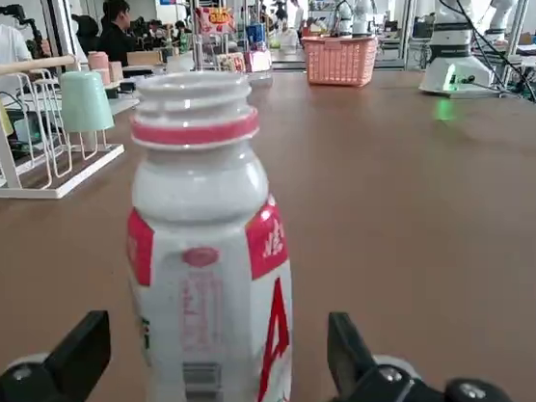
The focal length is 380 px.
Input: Please state the horizontal and vertical adjustment that aligns the gripper's axis with the bottle at (209, 250). Report lengths in mm. Leave out the unit. Use signs: + is right and down.
Output: 0, -41
